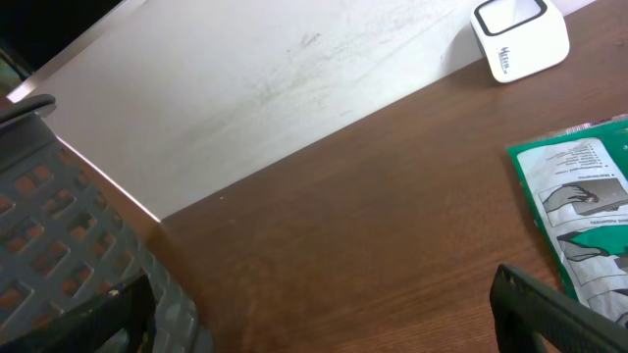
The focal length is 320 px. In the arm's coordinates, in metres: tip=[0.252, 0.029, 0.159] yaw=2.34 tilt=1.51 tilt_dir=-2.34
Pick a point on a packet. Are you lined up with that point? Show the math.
Packet: pixel (572, 165)
Spot straight below the gripper: below the picture
Error right in the picture ≈ 0.165 m
Error up in the picture ≈ 0.167 m
Picture right, in the arm's axes = (cos(yaw), sin(yaw)) = (cos(2.34), sin(2.34)) = (-0.696, 0.718)
Picture up, in the arm's axes = (-sin(yaw), cos(yaw)) = (-0.718, -0.696)
Move = error right × picture right + error up × picture up = 0.165 × (-0.696, 0.718) + 0.167 × (-0.718, -0.696) = (-0.235, 0.002) m
Goal = tip + move = (0.252, 0.029) + (-0.235, 0.002) = (0.017, 0.031) m
Length of the move = √((-0.235)² + 0.002²) = 0.235 m
Lined up (within 0.02 m)? 0.235 ≥ 0.02, so no
